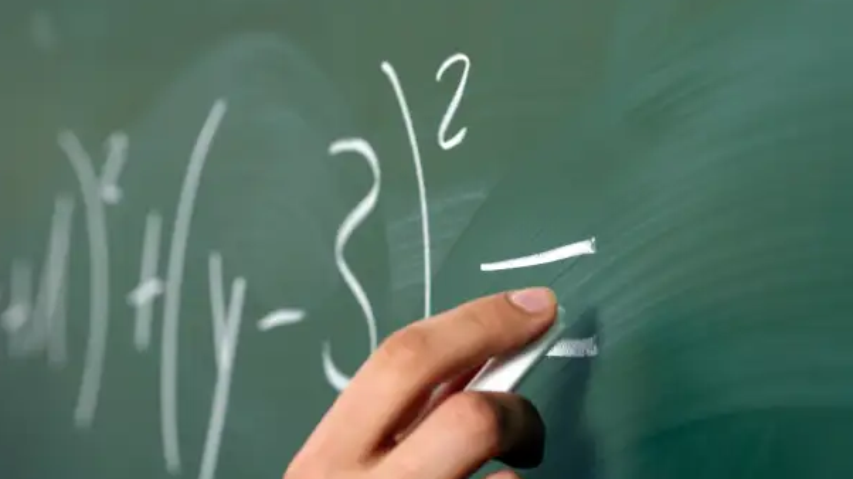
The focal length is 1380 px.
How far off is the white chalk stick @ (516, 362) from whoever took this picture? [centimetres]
41.3
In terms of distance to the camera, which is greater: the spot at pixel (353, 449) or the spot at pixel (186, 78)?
spot at pixel (186, 78)
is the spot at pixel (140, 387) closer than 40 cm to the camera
No
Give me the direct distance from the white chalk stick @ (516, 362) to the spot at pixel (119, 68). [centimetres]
27.6
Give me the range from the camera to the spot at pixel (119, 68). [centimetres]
60.9
